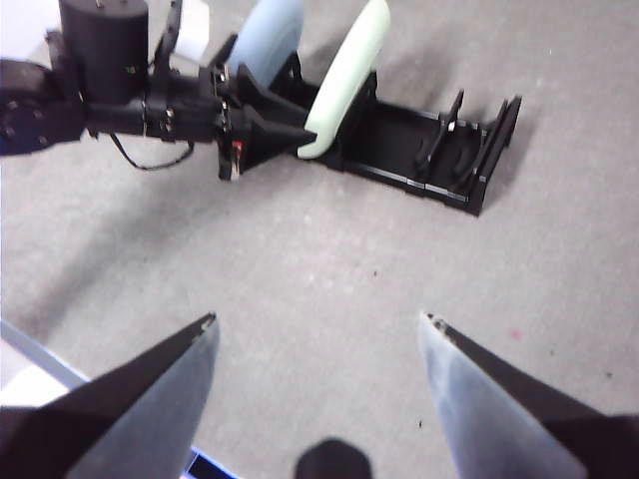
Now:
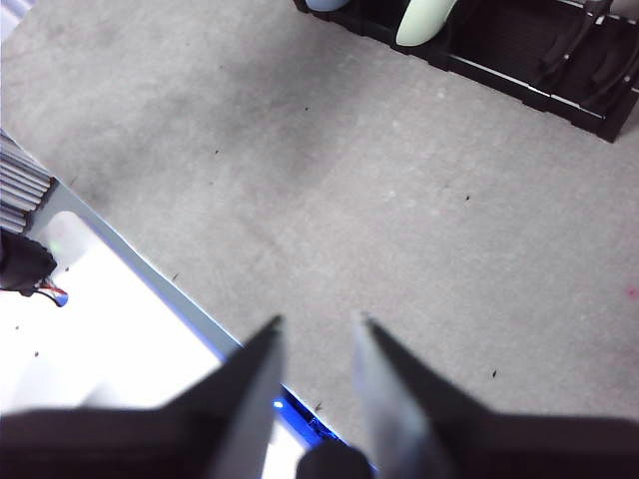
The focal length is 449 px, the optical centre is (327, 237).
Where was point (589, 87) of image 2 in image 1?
[453, 176]
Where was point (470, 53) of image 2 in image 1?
[359, 157]
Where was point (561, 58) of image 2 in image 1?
[427, 157]
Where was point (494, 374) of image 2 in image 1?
[420, 424]
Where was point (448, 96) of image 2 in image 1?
[347, 192]
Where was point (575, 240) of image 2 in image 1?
[464, 298]
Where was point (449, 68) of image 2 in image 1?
[345, 170]
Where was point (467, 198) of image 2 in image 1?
[374, 273]
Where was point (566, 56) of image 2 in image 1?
[429, 156]
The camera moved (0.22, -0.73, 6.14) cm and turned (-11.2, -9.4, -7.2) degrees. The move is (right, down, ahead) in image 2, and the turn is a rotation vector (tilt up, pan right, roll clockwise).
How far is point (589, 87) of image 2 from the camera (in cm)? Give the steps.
Same point in image 1: (453, 176)
Lens distortion: small
Corrected for the turn = (453, 176) rotated by (11.2, 9.4, 7.2) degrees = (559, 99)
Parallax in x = 559 - 589 = -30 px
Pixels from centre = 559 - 327 = 232 px
Depth = (focal length · move right - pixels from centre · move ahead) / parallax = (449 · 0.22 - 232 · 6.14) / (-30) = (98.78 - 1424.48) / (-30) = -1325.7 / (-30) = 44.2 cm
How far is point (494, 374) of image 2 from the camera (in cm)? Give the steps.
Same point in image 1: (420, 424)
Lens distortion: small
Corrected for the turn = (420, 424) rotated by (11.2, 9.4, 7.2) degrees = (473, 348)
Parallax in y = 348 - 374 = -26 px
Pixels from centre = 348 - 237 = 111 px
Depth = (focal length · move down - pixels from centre · move ahead) / parallax = (449 · (-0.73) - 111 · 6.14) / (-26) = (-327.77 - 681.54) / (-26) = -1009.31 / (-26) = 38.8 cm
